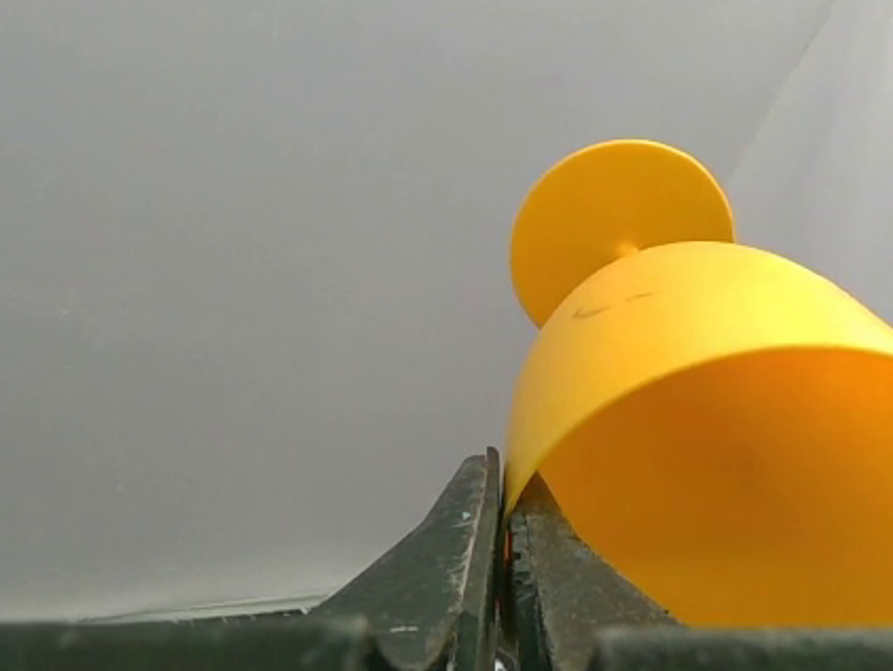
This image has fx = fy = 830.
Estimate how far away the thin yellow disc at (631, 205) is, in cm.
26.1
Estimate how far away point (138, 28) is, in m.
0.53
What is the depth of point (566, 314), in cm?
15.9
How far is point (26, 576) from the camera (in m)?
0.68
